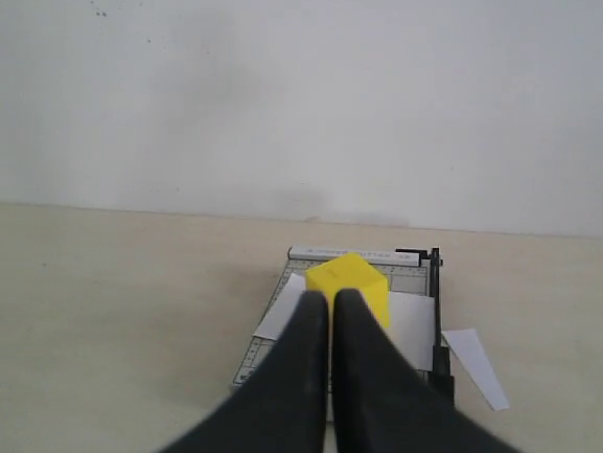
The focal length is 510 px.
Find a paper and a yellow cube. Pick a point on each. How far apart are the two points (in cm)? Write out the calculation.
Paper: at (465, 345), depth ≈ 55.6 cm
Yellow cube: at (347, 272), depth ≈ 51.8 cm
Offset in the image plane ≈ 15.3 cm
Depth offset = 55.6 − 51.8 = 3.8 cm
Distance = √(offset in the image plane² + depth offset²) = √(15.3² + 3.8²) = 15.8 cm
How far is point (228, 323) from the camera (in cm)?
61.3
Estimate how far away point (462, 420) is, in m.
0.069
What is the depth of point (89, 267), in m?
0.749
